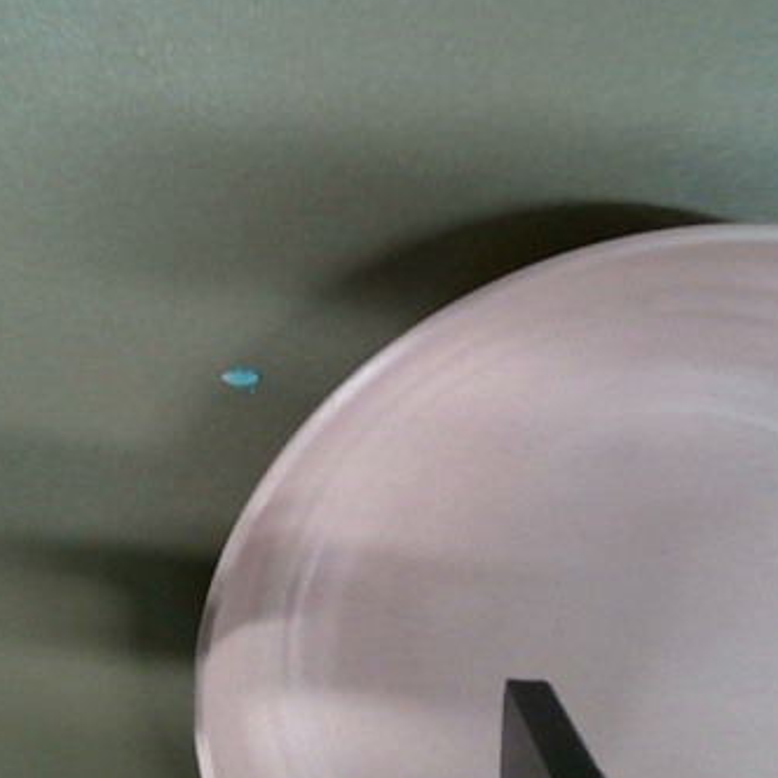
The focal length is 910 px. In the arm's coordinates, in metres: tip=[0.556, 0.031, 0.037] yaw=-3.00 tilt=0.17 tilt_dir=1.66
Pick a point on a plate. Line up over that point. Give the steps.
Plate: at (699, 479)
Where the gripper would land: (244, 650)
Gap right in the image: about 0.095 m
Gap up in the image: about 0.032 m
Image right, in the arm's axes = (cos(yaw), sin(yaw)) = (cos(-3.00), sin(-3.00)) = (-0.990, -0.141)
Image up, in the arm's axes = (-sin(yaw), cos(yaw)) = (0.141, -0.990)
Move = gap right * image right + gap up * image up = 0.095 * (-0.990, -0.141) + 0.032 * (0.141, -0.990) = (-0.090, -0.045) m
Target = tip + move = (0.556, 0.031) + (-0.090, -0.045) = (0.466, -0.014) m
Distance to move = sqrt((-0.090)^2 + (-0.045)^2) = 0.101 m
Lined up before moving (within 0.02 m)? 0.101 >= 0.02, so no
